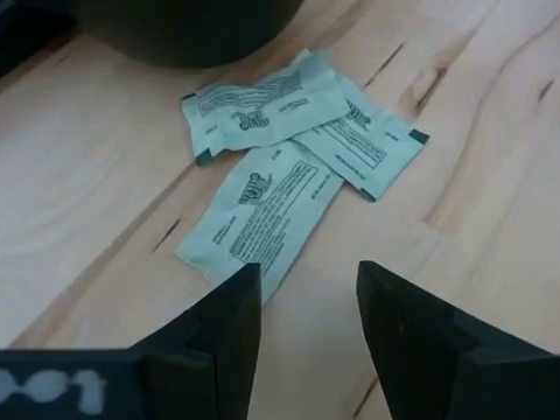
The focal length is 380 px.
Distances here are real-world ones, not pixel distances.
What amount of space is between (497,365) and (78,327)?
0.364ft

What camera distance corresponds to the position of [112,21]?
116mm

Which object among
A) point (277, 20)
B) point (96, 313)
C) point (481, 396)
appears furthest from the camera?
point (277, 20)

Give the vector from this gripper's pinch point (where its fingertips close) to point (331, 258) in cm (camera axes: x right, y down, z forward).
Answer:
(0.6, -0.5, 0.9)

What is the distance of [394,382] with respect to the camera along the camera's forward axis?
81mm

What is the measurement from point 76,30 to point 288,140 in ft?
0.367

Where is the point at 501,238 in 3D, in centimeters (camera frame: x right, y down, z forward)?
(7.0, 0.9, 12.0)

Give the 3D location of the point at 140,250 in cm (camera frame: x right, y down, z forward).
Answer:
(-4.5, 1.3, 12.2)

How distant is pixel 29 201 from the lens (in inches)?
5.19

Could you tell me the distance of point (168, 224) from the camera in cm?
12.6

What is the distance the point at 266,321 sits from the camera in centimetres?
11.2

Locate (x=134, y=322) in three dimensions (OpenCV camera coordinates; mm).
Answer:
(-44, 34, 113)

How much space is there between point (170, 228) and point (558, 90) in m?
0.153

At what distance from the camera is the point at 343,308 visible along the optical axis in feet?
0.368

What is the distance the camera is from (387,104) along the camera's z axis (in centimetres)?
14.3

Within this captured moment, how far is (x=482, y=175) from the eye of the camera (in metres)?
0.129

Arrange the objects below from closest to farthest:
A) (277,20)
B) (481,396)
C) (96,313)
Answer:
(481,396), (96,313), (277,20)

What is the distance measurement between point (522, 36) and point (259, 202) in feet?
0.429

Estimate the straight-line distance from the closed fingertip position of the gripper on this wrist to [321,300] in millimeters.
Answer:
9

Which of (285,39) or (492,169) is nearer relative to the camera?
(492,169)

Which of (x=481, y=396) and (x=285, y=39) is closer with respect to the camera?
(x=481, y=396)

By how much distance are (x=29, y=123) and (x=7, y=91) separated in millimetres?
21

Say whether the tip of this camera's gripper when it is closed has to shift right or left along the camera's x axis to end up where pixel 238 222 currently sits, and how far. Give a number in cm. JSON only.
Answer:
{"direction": "left", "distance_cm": 2.3}

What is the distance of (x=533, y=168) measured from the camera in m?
0.130

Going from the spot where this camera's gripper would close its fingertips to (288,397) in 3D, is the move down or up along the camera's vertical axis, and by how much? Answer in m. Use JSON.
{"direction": "down", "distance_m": 0.031}

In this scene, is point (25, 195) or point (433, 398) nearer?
point (433, 398)
